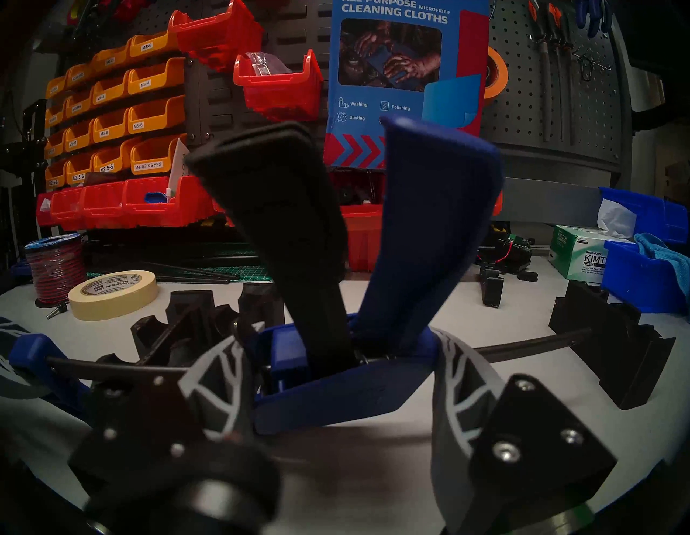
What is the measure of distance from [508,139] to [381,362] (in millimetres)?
546

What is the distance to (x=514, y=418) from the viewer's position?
63 mm

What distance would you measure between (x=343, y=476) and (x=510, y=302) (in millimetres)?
295

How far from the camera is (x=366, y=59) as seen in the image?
0.847 ft

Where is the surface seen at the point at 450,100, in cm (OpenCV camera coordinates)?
(12.4, -18.5, 27.1)

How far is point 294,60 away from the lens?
439 mm

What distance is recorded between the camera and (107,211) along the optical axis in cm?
36.0

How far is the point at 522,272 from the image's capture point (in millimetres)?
398

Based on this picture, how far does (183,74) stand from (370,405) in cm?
62.8

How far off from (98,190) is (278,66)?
1.181ft

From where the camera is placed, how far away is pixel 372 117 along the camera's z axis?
0.281m

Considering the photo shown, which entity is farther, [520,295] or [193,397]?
[520,295]

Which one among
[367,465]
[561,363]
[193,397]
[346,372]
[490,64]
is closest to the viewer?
[193,397]

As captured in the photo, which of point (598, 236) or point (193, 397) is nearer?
point (193, 397)

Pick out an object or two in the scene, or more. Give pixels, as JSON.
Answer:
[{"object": "black trigger lever", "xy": [284, 232]}, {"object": "blue handle", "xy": [434, 223]}]

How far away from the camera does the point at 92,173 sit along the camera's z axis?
0.374 metres

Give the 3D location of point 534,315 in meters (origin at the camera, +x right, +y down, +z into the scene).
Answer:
(0.226, 0.059, 0.280)

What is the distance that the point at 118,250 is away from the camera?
502mm
